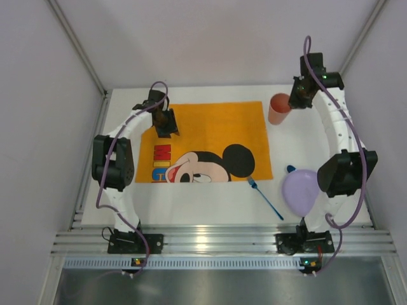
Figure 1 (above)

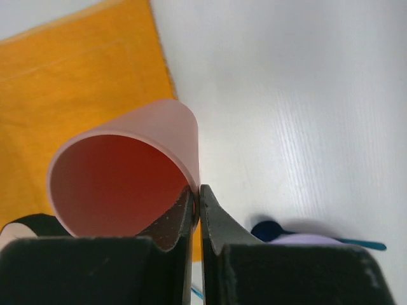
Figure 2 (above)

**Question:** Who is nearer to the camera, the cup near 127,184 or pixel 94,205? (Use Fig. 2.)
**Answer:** pixel 94,205

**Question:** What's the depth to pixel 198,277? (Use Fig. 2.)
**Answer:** 11.6 centimeters

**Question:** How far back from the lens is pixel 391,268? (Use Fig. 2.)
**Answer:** 38.3 centimeters

